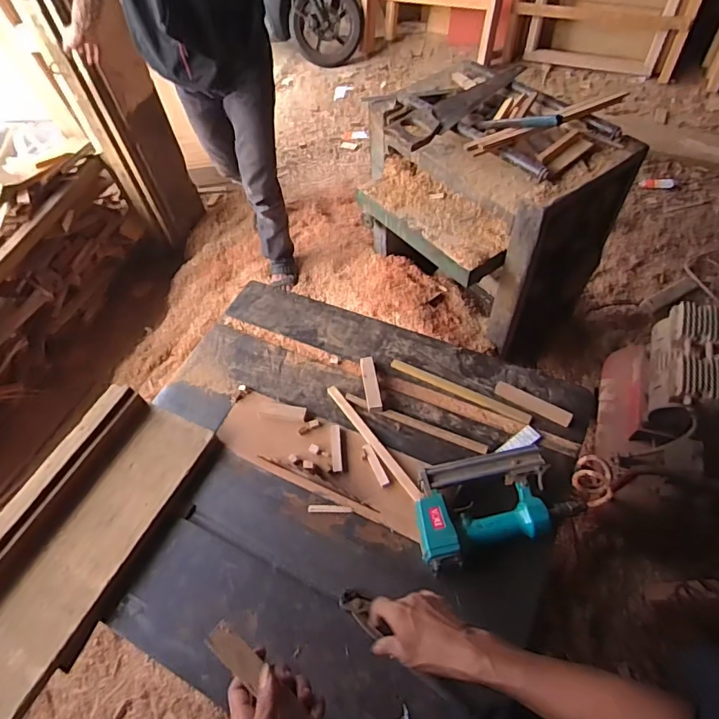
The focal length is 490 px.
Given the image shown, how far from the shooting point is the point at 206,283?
215.7 centimetres

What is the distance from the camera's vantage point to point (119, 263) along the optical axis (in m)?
2.134

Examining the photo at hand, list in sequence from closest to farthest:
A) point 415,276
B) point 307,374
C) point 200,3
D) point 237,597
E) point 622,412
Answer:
point 237,597 → point 307,374 → point 200,3 → point 622,412 → point 415,276

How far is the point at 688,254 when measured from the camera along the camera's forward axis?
2.238 meters

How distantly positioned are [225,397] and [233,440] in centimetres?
10.4

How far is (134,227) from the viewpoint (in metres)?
2.281

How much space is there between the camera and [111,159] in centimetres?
198.3

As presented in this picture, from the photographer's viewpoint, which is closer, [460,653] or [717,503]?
[460,653]

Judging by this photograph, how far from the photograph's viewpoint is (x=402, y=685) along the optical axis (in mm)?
686

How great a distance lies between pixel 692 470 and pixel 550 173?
30.12 inches

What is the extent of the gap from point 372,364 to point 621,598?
0.962 meters

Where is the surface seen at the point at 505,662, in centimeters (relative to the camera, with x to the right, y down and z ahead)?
(14.2, 29.5, 47.3)

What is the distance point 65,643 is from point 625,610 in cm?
127.8

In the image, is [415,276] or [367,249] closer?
[415,276]

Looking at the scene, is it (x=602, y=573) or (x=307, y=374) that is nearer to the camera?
(x=307, y=374)

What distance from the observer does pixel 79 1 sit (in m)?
1.330

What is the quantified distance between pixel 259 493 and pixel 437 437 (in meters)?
0.334

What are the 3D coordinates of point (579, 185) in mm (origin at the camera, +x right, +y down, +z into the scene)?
(543, -431, 1202)

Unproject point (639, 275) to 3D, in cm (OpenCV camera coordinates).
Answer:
(118.7, -35.6, 206.3)

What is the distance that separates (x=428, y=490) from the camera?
0.793 meters

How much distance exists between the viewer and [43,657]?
733 millimetres

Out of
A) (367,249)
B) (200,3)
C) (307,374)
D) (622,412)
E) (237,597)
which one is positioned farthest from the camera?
(367,249)

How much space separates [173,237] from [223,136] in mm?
816
